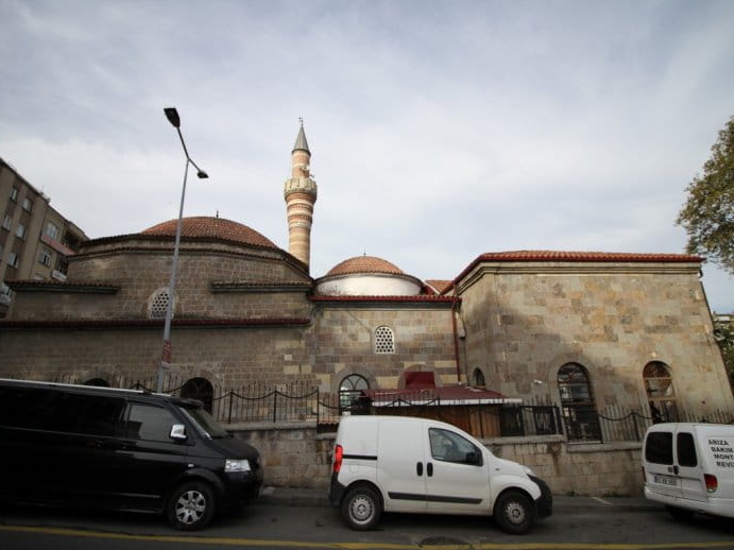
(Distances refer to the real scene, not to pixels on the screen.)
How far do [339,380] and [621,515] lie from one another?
7.88 metres

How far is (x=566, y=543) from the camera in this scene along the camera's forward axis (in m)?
5.81

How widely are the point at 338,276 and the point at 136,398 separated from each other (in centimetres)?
1346

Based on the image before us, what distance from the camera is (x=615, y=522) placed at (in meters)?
7.11

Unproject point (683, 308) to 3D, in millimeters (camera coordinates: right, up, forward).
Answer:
(10029, -1072, 13112)

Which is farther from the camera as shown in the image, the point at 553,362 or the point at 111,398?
the point at 553,362

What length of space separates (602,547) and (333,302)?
9740mm

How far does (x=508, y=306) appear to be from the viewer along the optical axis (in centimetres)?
1238

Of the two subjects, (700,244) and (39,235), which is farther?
(39,235)

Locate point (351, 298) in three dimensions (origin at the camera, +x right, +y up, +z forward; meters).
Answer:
(-0.56, -0.83, 13.91)

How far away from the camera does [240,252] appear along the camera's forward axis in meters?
15.3

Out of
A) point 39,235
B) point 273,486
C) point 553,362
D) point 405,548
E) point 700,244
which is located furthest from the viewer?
point 39,235

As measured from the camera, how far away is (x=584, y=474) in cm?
878

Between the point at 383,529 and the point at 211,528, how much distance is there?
2.46 meters

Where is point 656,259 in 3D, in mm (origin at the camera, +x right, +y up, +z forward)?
(9365, 488, 13350)

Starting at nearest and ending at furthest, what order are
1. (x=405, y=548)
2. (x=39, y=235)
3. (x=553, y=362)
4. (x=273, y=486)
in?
(x=405, y=548)
(x=273, y=486)
(x=553, y=362)
(x=39, y=235)

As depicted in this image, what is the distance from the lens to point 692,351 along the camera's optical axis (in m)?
12.7

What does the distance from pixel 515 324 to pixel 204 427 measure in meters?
9.21

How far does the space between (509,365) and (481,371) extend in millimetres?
1123

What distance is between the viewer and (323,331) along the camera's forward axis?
13.6 m

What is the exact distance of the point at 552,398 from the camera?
11.7 meters

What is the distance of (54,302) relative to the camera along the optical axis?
13.4 m

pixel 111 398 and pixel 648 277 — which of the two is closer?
pixel 111 398
